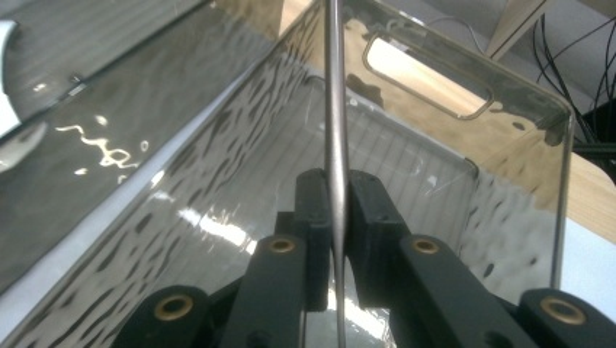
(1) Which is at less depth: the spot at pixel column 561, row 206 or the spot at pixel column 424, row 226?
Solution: The spot at pixel column 561, row 206
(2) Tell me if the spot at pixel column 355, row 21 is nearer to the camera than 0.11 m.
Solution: No
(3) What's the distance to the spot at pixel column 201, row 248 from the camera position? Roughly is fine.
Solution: Roughly 0.18 m
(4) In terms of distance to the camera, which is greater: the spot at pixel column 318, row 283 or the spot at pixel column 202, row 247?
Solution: The spot at pixel column 202, row 247
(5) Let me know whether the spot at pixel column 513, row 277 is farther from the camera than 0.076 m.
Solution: Yes
